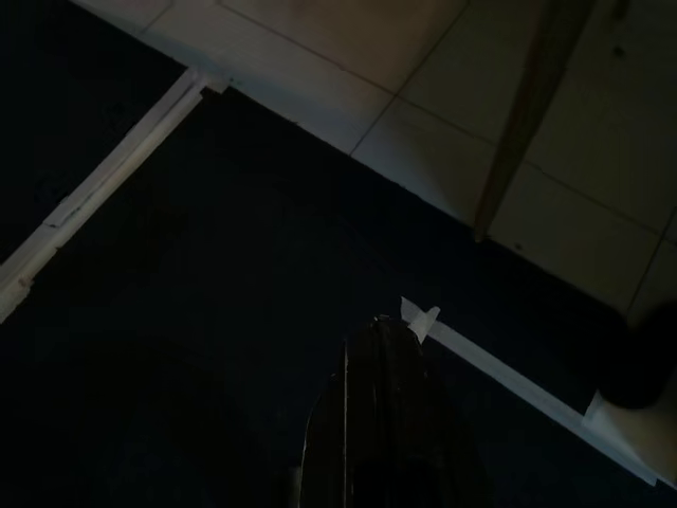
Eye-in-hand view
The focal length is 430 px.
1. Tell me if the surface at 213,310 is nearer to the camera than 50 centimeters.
no
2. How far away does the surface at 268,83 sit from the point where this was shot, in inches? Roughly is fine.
Close to 33 inches.
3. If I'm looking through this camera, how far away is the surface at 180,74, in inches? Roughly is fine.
Looks like 33 inches.
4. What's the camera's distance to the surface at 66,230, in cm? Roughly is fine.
Around 72 centimeters.
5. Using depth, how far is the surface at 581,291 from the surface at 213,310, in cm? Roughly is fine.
59 centimeters or so.
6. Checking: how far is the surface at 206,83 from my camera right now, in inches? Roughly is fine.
It's roughly 33 inches from the lens.
